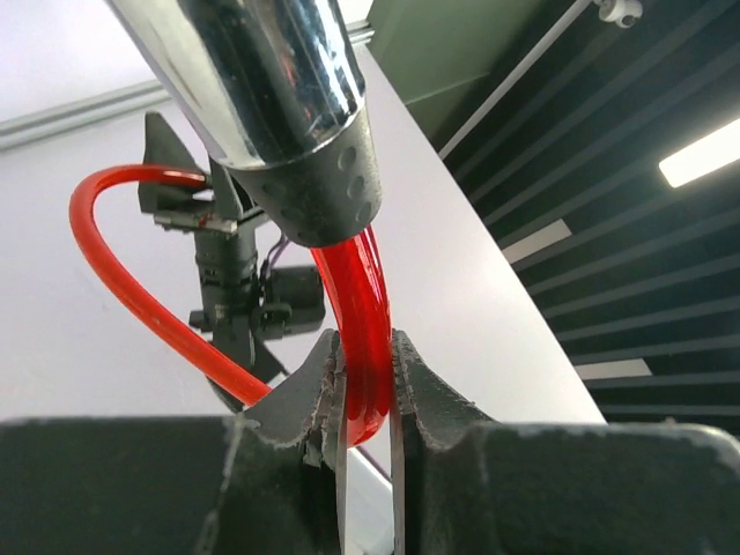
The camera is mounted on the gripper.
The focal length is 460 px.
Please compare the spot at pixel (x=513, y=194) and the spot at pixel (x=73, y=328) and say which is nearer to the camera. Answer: The spot at pixel (x=73, y=328)
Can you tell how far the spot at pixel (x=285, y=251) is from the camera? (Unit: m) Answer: 0.73 m
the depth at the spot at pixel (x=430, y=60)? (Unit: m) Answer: 1.44 m
